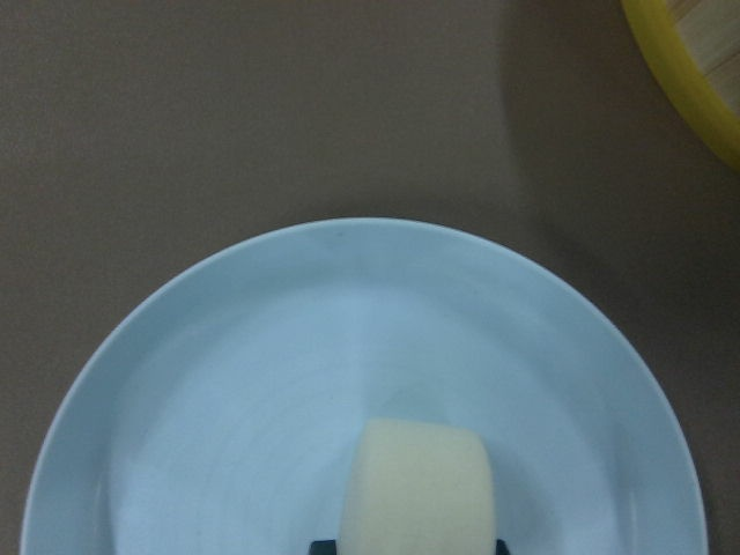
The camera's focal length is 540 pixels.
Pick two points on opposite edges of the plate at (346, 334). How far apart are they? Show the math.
Actual size ≈ 16.1 cm
Edge pixels: (72, 386), (659, 386)
Apparent size = 659 − 72 = 587 px
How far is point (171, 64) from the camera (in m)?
0.176
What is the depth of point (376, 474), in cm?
13.2
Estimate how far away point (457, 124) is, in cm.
17.6
